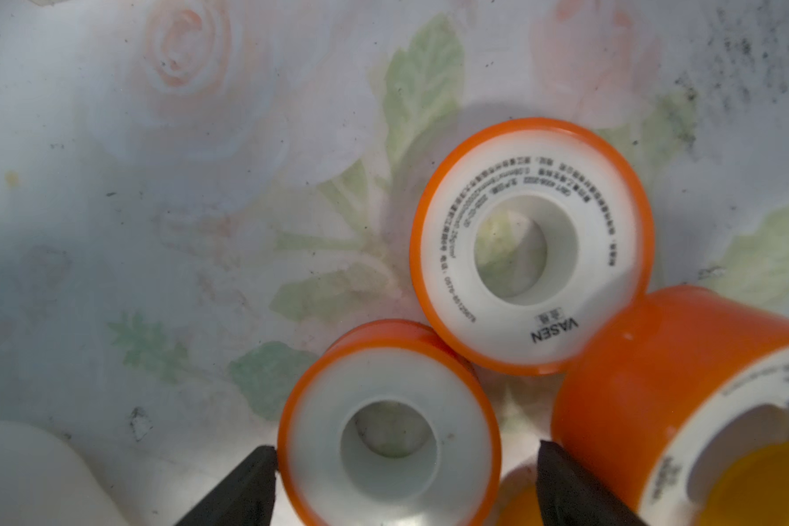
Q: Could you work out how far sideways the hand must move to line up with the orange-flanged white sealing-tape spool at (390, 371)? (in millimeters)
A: 5 mm to the left
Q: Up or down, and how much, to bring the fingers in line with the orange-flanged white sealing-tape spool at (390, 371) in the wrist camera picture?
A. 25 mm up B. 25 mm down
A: A
